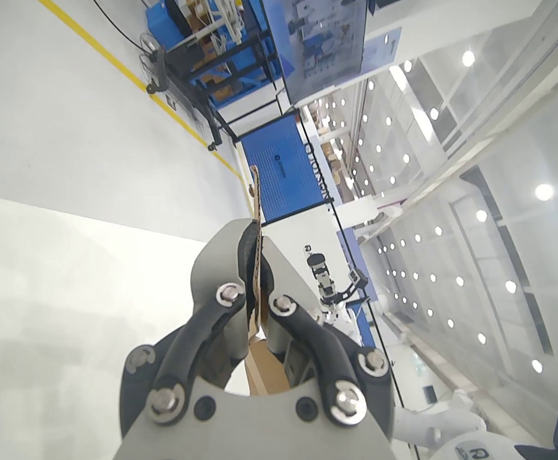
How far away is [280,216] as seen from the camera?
3.653 m

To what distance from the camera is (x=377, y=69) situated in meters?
3.293

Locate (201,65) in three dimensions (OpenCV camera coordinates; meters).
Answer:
(-0.707, -1.515, 2.161)

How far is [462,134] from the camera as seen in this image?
3.851 metres

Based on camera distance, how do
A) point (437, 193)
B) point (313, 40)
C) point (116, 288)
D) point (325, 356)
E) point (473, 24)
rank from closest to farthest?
point (325, 356)
point (116, 288)
point (313, 40)
point (473, 24)
point (437, 193)

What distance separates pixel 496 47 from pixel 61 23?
4.425 metres

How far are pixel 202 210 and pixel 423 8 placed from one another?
126.50 inches

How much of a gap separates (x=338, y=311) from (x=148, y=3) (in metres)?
3.395

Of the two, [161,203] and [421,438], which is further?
[161,203]

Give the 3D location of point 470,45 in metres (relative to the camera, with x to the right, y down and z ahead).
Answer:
(2.576, -2.475, 3.218)

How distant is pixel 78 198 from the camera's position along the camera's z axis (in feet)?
3.078

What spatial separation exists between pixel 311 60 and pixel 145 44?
1.501 metres

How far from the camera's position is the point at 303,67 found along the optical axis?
231.8cm

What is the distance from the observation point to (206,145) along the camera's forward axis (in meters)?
2.694

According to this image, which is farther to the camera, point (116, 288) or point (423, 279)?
point (423, 279)

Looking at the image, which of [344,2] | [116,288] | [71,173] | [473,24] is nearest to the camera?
[116,288]

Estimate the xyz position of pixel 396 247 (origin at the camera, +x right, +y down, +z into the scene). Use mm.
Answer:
(3258, 496, 6866)

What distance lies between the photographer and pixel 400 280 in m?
6.958

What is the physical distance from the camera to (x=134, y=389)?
0.192 feet

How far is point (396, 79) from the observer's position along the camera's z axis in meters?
4.381

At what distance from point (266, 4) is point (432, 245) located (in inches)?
217.56

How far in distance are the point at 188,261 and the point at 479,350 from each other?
6.591 meters

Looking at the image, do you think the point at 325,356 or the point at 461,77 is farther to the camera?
the point at 461,77
